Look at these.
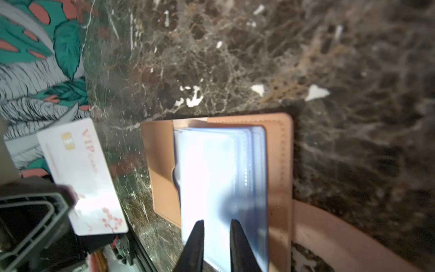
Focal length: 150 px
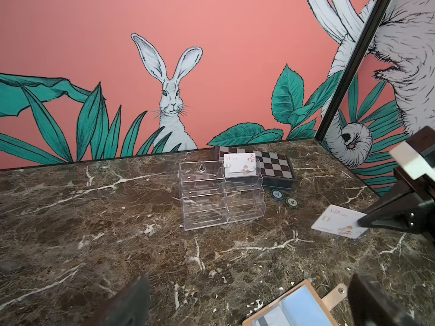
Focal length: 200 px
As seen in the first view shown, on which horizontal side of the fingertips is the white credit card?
left
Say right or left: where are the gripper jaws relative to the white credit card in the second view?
left
